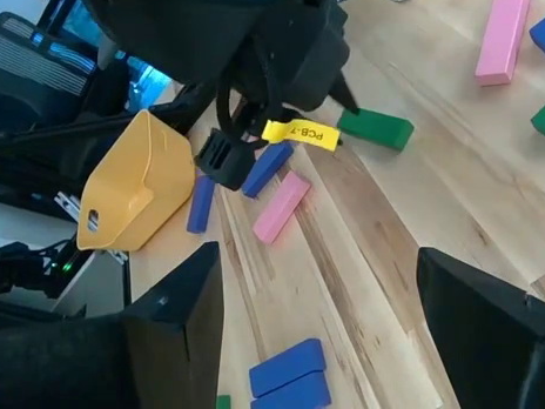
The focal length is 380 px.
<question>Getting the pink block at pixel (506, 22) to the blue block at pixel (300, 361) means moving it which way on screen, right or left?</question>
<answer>left</answer>
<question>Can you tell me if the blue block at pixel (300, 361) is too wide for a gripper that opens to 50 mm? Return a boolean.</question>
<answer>false</answer>
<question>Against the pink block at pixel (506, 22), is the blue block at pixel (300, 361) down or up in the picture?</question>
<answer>down</answer>
